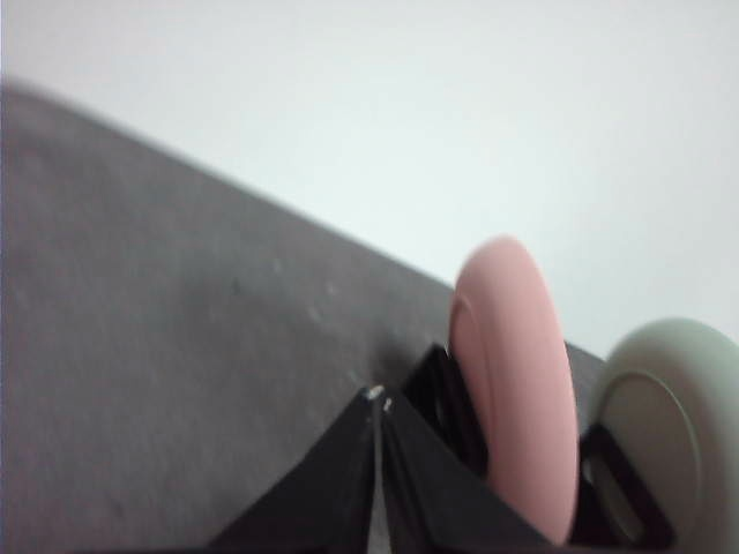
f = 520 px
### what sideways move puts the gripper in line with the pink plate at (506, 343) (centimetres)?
right: 6.5

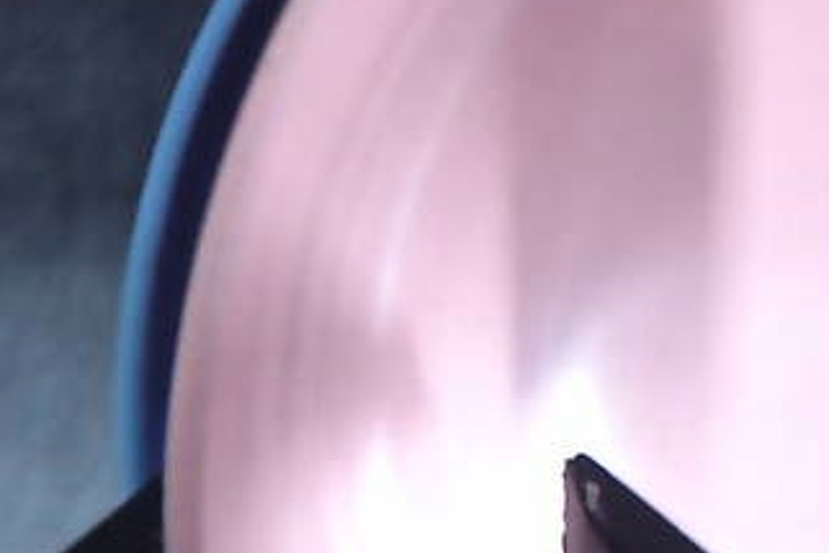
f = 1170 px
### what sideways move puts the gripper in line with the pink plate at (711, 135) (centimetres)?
right: 4.0

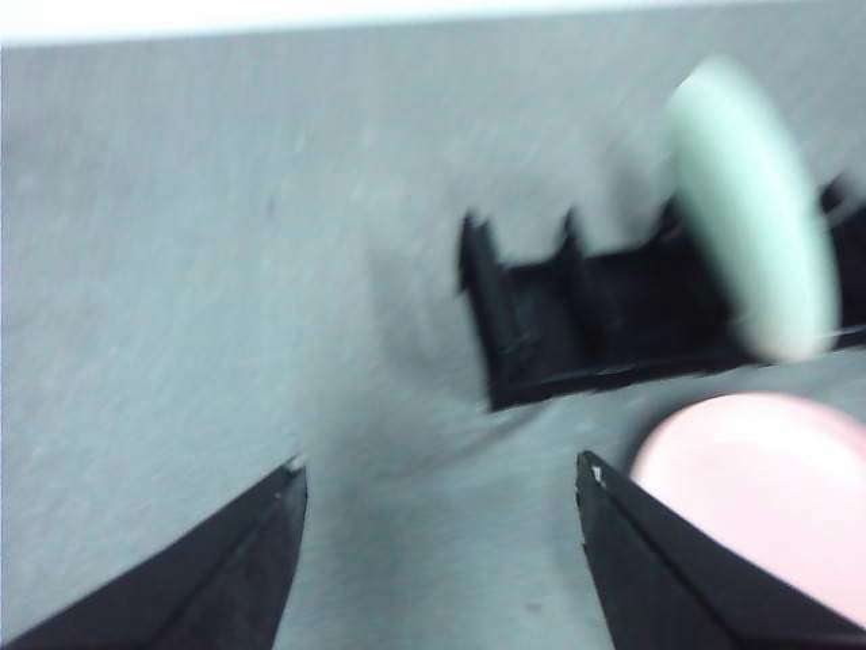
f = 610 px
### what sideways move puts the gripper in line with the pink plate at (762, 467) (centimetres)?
right: 21.2

